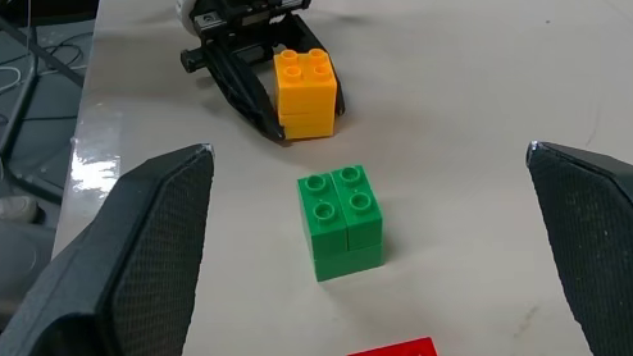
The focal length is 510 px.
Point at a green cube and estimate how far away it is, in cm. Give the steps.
Location: (361, 210)
Opposite edges: (350, 167), (368, 247)
Size in the image = sqrt((368 - 350)^2 + (247 - 167)^2) = 82 px
Actual size ≈ 3.6 cm
Depth = focal length * actual size / size in the image = 510 * 3.6 / 82 = 22.4 cm
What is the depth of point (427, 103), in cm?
30.6
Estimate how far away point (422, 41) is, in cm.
35.6
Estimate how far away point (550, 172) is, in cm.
9.4
